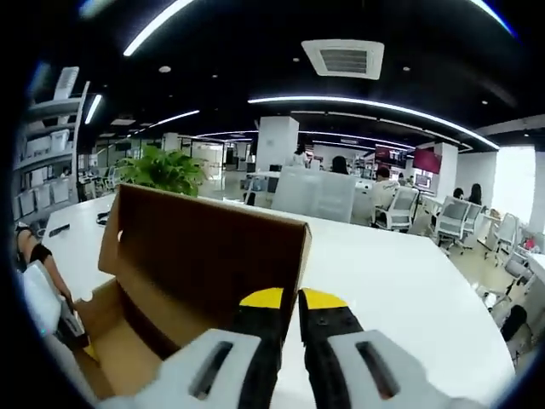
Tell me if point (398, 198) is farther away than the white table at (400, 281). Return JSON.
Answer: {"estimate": true}
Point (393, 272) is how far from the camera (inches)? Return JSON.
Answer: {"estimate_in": 18.1}
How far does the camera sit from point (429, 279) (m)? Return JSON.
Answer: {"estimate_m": 0.402}
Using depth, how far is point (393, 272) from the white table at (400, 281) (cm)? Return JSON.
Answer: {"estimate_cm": 5.2}
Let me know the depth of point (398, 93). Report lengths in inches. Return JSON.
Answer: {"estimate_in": 91.3}
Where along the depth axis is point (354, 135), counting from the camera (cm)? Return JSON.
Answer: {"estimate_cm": 460.4}
